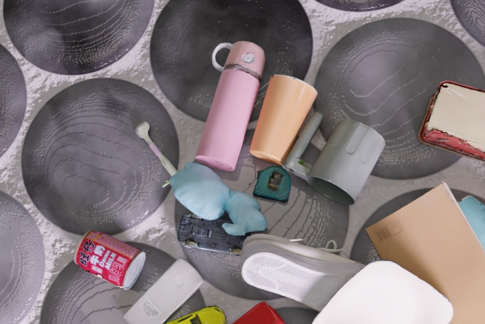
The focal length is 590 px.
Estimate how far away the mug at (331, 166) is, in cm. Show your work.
Endpoints: (357, 121), (318, 192)
Real span ≈ 12.3 cm
Span in the image = sqrt((357 - 318)^2 + (192 - 121)^2) = 81 px
Distance from the camera = focal length * real span / span in the image = 590 * 12.3 / 81 = 89.6 cm
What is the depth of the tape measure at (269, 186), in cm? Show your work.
Endpoints: (256, 178), (291, 187)
Real span ≈ 5.6 cm
Span in the image = sqrt((291 - 256)^2 + (187 - 178)^2) = 36 px
Distance from the camera = focal length * real span / span in the image = 590 * 5.6 / 36 = 91.8 cm
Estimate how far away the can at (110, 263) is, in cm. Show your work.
Endpoints: (79, 243), (140, 274)
Real span ≈ 10.6 cm
Span in the image = sqrt((140 - 79)^2 + (274 - 243)^2) = 68 px
Distance from the camera = focal length * real span / span in the image = 590 * 10.6 / 68 = 92.0 cm
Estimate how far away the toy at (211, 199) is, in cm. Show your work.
Endpoints: (176, 172), (264, 230)
Real span ≈ 16.2 cm
Span in the image = sqrt((264 - 176)^2 + (230 - 172)^2) = 105 px
Distance from the camera = focal length * real span / span in the image = 590 * 16.2 / 105 = 91.0 cm
